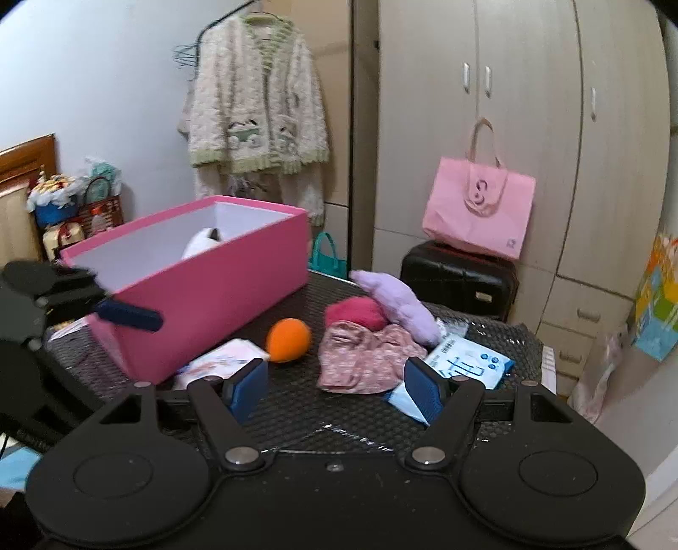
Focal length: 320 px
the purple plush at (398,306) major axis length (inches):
4.1
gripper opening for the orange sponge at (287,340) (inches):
1.8
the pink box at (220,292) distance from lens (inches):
12.5
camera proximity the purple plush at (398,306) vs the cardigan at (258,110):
purple plush
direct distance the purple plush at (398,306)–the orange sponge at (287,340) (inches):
4.6
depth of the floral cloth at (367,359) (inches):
11.1
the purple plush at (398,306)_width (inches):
1.5
